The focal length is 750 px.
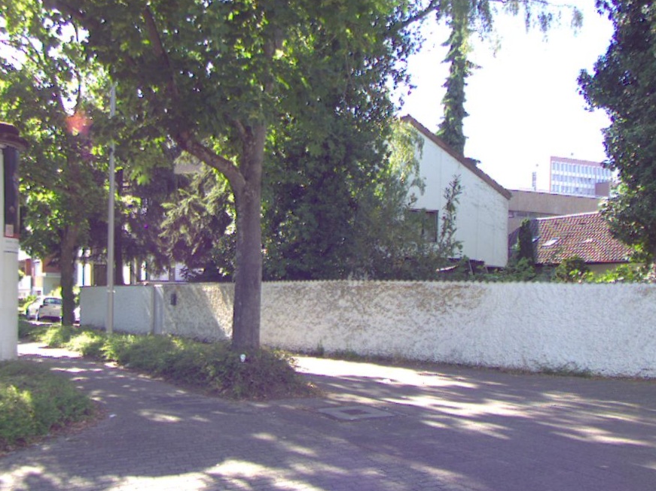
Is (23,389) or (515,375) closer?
(23,389)

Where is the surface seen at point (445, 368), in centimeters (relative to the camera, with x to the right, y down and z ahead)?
(201, 210, 1350)

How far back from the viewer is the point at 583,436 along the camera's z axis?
8.08 meters

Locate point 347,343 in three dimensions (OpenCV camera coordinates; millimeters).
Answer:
(370, 1948, 15609)

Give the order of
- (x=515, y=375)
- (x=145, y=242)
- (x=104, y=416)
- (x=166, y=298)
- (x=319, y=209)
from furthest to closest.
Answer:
(x=145, y=242) → (x=166, y=298) → (x=319, y=209) → (x=515, y=375) → (x=104, y=416)

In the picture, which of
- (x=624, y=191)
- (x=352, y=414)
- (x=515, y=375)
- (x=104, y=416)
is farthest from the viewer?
(x=624, y=191)

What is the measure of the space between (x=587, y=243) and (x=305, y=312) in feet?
84.2

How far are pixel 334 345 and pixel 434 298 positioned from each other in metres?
2.39

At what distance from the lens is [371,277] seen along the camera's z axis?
50.5 ft

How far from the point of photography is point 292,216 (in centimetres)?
1703

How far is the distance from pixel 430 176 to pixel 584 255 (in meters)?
9.02

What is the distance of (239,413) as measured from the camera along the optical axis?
8.59 m

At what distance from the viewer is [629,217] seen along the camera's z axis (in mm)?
15701

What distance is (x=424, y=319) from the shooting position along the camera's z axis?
14.8m

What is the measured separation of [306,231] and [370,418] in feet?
27.7

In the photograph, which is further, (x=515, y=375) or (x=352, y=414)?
(x=515, y=375)

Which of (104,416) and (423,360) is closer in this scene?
(104,416)

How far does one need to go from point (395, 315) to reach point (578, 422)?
6.47 metres

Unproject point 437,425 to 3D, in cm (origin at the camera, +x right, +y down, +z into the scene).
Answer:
(115, 188, 827)

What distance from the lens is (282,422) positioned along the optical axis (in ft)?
26.8

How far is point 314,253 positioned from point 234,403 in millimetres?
8174

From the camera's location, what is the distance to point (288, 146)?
16.9 meters

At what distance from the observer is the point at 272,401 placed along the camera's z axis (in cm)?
945
